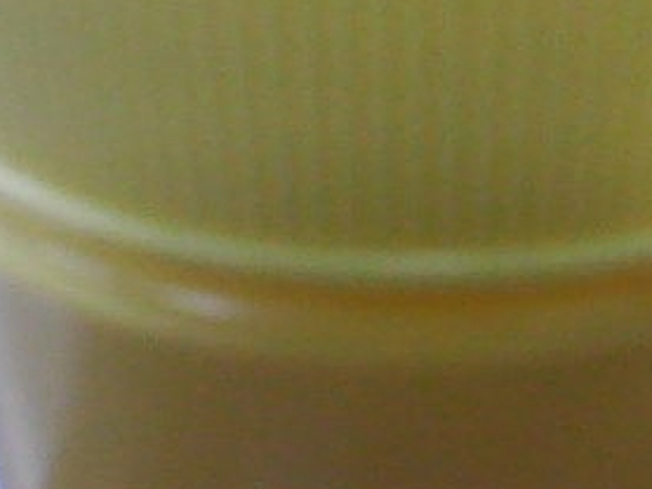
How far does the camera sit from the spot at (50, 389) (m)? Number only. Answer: 0.052
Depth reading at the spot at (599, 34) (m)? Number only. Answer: 0.048
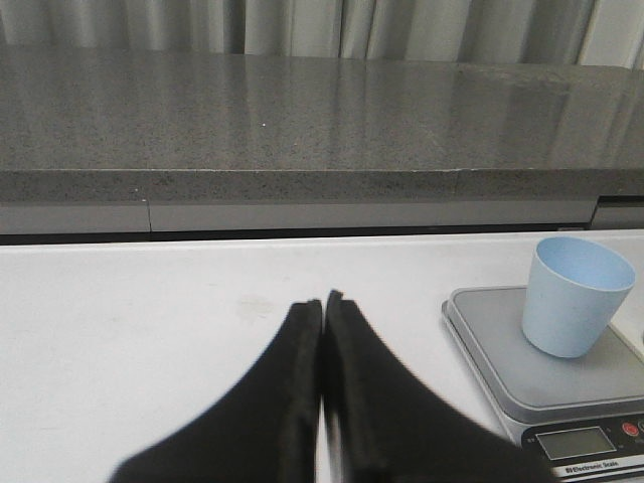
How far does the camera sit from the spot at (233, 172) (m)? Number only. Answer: 0.564
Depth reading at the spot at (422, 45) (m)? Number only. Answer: 1.177
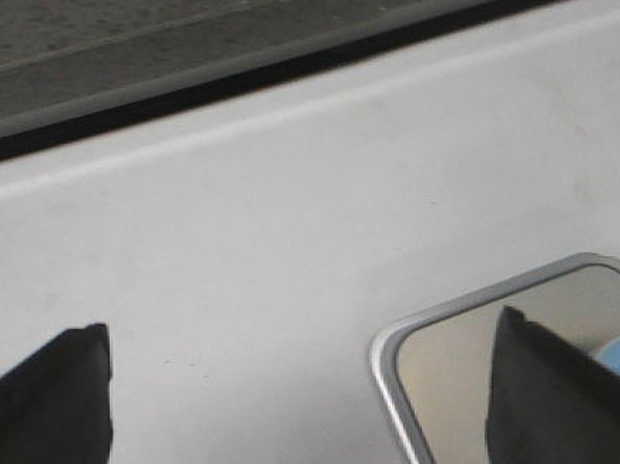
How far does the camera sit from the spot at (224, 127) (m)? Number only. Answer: 0.406
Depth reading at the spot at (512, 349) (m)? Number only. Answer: 0.107
